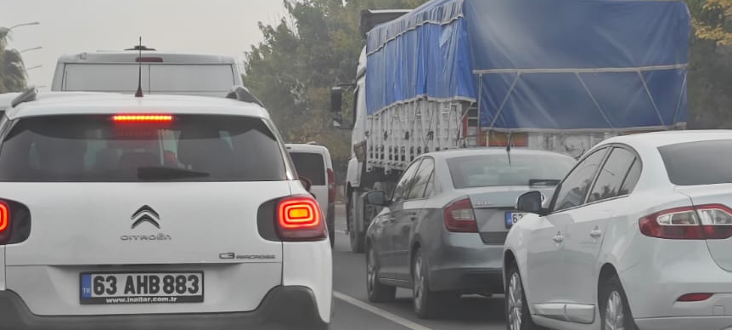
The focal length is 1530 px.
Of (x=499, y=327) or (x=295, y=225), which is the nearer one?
(x=295, y=225)

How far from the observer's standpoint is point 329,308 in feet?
22.8

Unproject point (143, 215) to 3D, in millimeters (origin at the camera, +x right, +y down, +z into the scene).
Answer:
(-960, 217, 6665)

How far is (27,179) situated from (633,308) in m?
3.40

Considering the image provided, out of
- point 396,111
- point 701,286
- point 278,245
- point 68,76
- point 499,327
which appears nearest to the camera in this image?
point 278,245

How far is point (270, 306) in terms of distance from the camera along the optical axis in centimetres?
670

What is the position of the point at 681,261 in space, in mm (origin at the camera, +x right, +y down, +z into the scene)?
(1678, 513, 8100)

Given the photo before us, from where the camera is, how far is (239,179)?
22.8 feet

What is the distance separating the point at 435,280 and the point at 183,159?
600 cm

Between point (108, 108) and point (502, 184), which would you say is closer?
point (108, 108)

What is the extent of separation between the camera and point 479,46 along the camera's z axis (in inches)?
709

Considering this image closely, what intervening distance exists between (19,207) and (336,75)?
60.9 meters

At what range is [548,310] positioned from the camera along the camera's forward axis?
33.1 ft

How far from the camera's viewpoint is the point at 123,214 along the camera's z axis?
6.65 m

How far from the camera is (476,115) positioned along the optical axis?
1798 cm

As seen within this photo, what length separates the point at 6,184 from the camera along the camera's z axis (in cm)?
677

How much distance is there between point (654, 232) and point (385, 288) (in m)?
7.31

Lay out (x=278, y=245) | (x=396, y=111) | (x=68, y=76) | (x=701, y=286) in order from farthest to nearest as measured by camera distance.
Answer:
(x=396, y=111)
(x=68, y=76)
(x=701, y=286)
(x=278, y=245)

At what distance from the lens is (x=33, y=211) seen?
6627 millimetres

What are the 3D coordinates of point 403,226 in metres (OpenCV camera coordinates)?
(0.35, 0.57, 14.13)

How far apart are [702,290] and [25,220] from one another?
353cm

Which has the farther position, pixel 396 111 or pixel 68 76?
pixel 396 111

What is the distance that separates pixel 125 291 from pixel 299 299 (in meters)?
0.75
